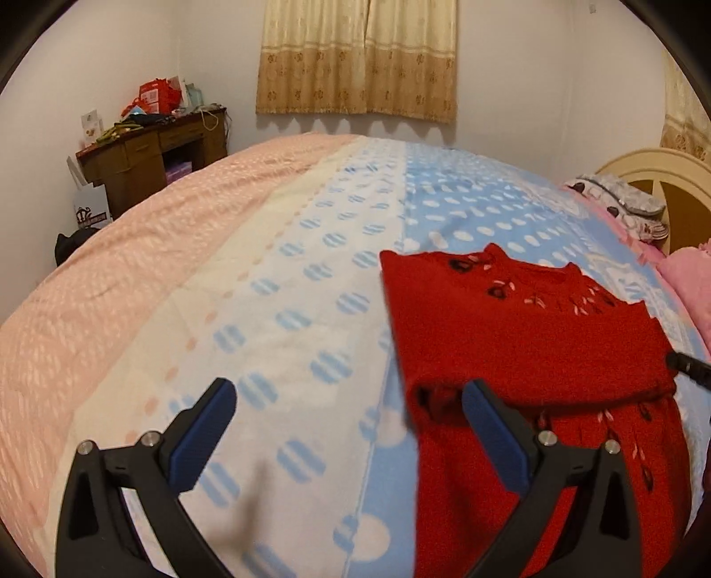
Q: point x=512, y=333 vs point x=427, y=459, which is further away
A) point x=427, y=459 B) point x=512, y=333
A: B
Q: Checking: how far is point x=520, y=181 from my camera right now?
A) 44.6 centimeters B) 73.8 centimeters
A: B
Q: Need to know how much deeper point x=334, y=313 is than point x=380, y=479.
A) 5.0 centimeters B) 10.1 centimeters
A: B
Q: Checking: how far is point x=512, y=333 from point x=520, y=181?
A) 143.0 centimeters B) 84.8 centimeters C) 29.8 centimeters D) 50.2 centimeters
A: B
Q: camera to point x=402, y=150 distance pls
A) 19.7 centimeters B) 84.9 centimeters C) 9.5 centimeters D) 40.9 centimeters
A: B
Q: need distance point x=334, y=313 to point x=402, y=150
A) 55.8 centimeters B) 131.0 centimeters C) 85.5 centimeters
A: C
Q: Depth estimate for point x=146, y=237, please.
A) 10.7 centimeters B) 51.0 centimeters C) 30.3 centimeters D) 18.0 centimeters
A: C
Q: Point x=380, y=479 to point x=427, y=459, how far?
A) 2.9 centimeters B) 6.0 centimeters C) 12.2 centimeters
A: A
